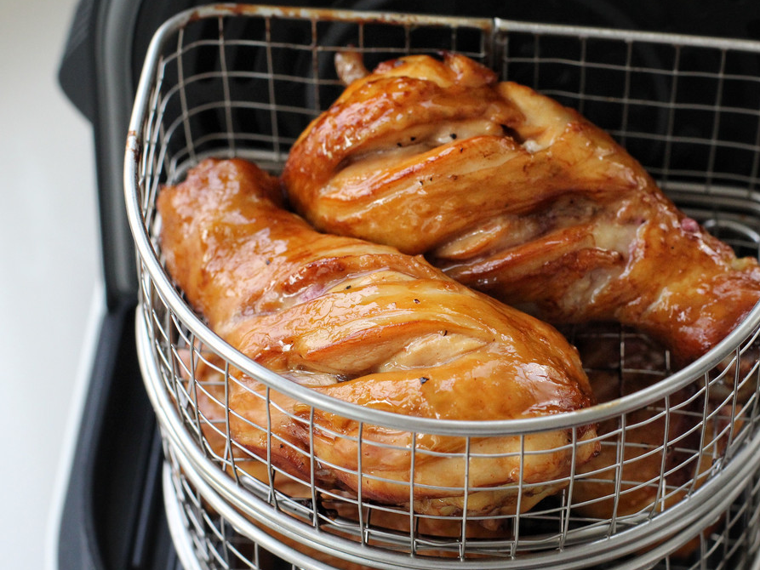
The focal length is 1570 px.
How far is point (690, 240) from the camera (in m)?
0.461
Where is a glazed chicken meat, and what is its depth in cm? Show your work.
Pixel: (514, 201)
Opposite edges: (319, 116), (749, 307)
Size in the image = √((749 − 319)² + (307 − 116)²) = 471 px
Physical size ≈ 13.7 cm
Depth = focal length × physical size / size in the image = 1570 × 13.7 / 471 = 45.7 cm
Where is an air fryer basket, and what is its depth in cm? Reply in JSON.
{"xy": [595, 77], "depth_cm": 51.7}
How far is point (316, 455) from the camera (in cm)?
40.5
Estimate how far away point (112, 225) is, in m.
0.514
